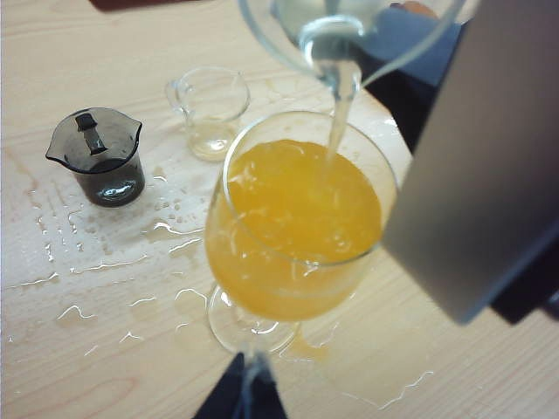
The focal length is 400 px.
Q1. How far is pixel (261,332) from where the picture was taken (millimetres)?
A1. 308 mm

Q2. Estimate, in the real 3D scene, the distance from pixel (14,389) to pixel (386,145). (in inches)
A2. 15 in

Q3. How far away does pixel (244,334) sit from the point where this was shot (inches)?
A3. 12 in

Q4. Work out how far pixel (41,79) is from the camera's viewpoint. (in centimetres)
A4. 38 cm

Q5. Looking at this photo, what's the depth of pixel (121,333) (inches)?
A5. 12 in

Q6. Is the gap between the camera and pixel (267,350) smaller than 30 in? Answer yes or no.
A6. yes

